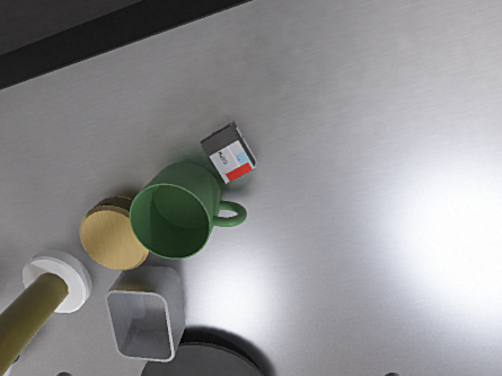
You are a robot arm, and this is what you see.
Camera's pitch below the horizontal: 68 degrees
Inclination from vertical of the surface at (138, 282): 0 degrees
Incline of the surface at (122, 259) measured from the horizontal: 0 degrees
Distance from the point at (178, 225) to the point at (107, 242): 8 cm
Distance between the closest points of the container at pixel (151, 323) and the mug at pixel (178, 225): 6 cm
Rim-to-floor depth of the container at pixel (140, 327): 5 cm
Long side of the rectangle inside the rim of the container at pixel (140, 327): 10 cm
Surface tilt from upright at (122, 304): 0 degrees
